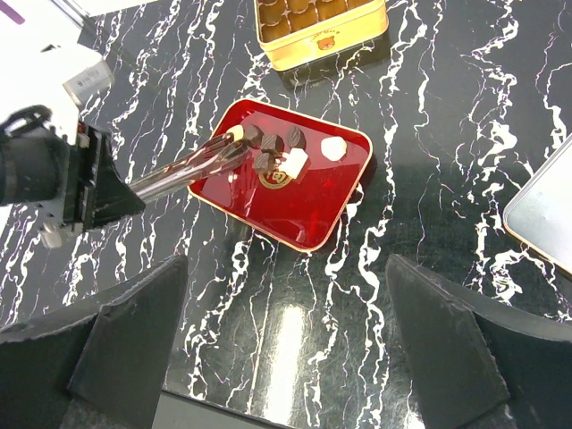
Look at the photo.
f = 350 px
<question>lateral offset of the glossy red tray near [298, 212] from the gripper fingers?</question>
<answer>right by 1.5 cm</answer>
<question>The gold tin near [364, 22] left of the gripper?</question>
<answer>no</answer>
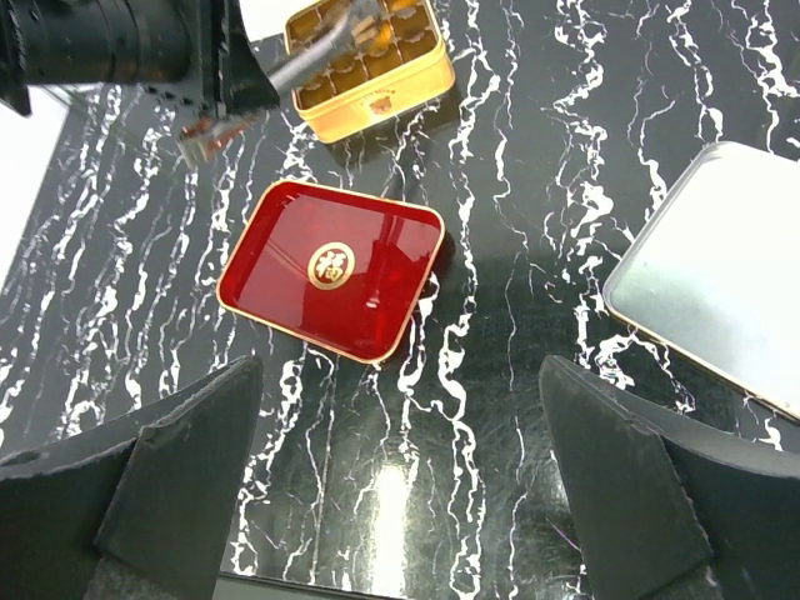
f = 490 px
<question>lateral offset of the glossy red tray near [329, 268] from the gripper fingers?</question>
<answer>left by 7.9 cm</answer>
